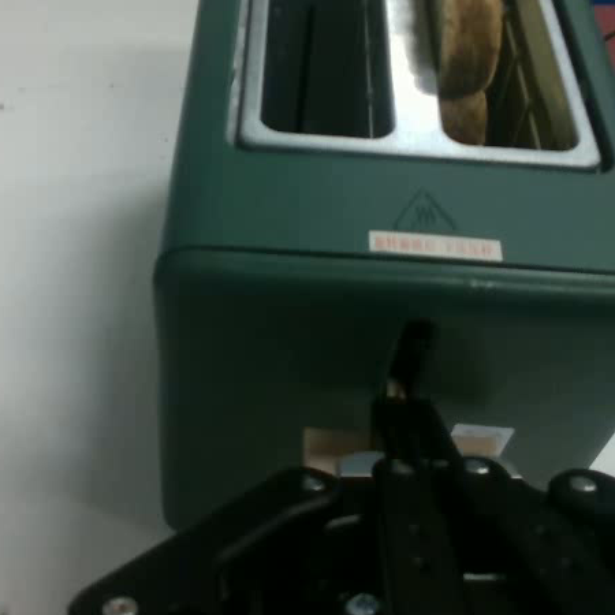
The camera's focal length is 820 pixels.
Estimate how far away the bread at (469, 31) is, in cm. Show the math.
Real span: about 1.9 cm
Endpoints: (434, 33), (502, 30)
Span in pixels = sqrt((502 - 434)^2 + (33 - 30)^2) = 68 px
Distance from the camera = focal length * real span / span in pixels = 820 * 1.9 / 68 = 22.9 cm
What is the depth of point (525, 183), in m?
0.203
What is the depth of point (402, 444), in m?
0.156
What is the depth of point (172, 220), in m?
0.196
